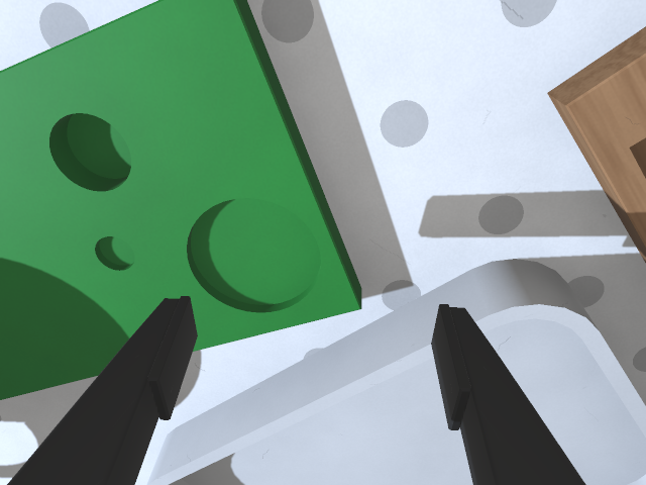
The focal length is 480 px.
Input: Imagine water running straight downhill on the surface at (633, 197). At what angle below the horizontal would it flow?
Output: approx. 0 deg
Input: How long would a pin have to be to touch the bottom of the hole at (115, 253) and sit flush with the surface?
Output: approx. 0.003 metres
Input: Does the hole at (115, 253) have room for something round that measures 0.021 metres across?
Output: no
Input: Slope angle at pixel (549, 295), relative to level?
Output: approx. 90 deg
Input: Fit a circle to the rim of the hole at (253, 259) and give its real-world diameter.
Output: approx. 0.044 metres
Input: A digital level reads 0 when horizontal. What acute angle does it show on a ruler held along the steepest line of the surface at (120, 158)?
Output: approx. 0 deg
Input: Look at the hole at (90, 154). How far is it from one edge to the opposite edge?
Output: approx. 0.024 metres
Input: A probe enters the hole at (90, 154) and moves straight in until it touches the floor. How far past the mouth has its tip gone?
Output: approx. 0.010 metres
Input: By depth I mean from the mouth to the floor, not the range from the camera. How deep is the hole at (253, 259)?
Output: approx. 0.004 metres
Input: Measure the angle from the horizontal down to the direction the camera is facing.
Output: approx. 59 deg
